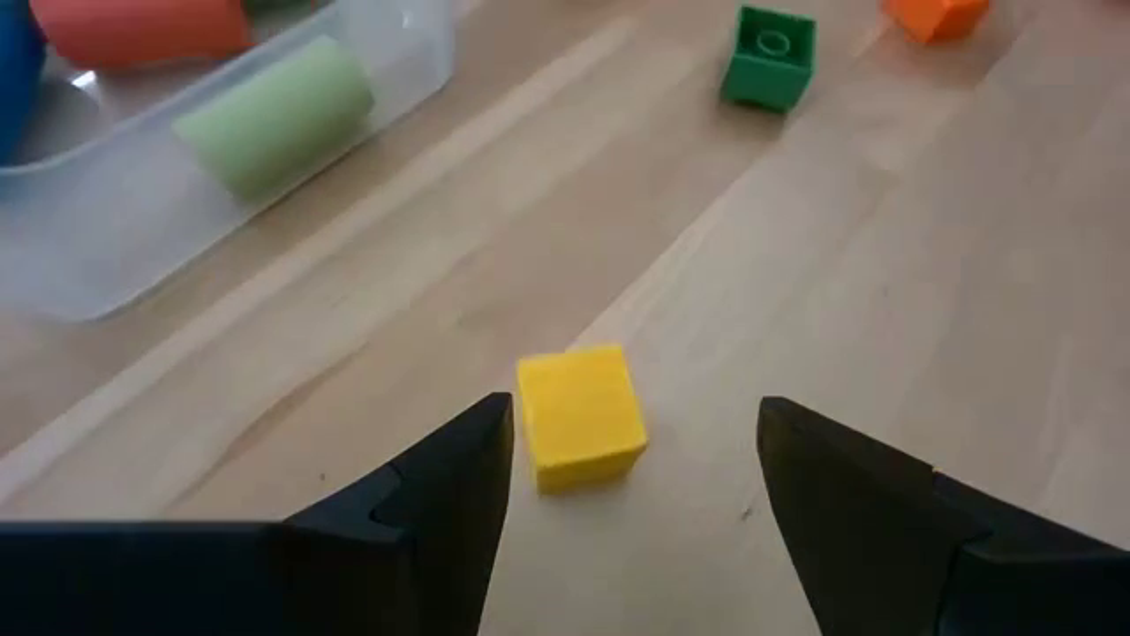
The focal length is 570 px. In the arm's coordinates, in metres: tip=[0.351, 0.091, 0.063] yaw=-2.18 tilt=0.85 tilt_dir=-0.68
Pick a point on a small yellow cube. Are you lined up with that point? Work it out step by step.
Small yellow cube: at (578, 416)
Going straight down, the gripper lands at: (593, 485)
Error right in the picture ≈ -0.005 m
Error up in the picture ≈ 0.014 m
Picture right, in the arm's axes = (cos(yaw), sin(yaw)) = (cos(-2.18), sin(-2.18)) = (-0.572, -0.820)
Picture up, in the arm's axes = (-sin(yaw), cos(yaw)) = (0.820, -0.572)
Move = error right × picture right + error up × picture up = -0.005 × (-0.572, -0.820) + 0.014 × (0.820, -0.572) = (0.014, -0.004) m
Target = tip + move = (0.351, 0.091) + (0.014, -0.004) = (0.365, 0.087) m
Distance to move = √(0.014² + (-0.004)²) = 0.015 m
Lined up (within 0.02 m)? 0.015 < 0.02, so yes
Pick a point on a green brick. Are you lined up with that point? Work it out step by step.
Green brick: at (772, 59)
Going straight down, the gripper lands at: (593, 485)
Error right in the picture ≈ 0.074 m
Error up in the picture ≈ 0.164 m
Picture right, in the arm's axes = (cos(yaw), sin(yaw)) = (cos(-2.18), sin(-2.18)) = (-0.572, -0.820)
Picture up, in the arm's axes = (-sin(yaw), cos(yaw)) = (0.820, -0.572)
Move = error right × picture right + error up × picture up = 0.074 × (-0.572, -0.820) + 0.164 × (0.820, -0.572) = (0.092, -0.154) m
Target = tip + move = (0.351, 0.091) + (0.092, -0.154) = (0.443, -0.063) m
Distance to move = √(0.092² + (-0.154)²) = 0.179 m
Lined up (within 0.02 m)? 0.179 ≥ 0.02, so no
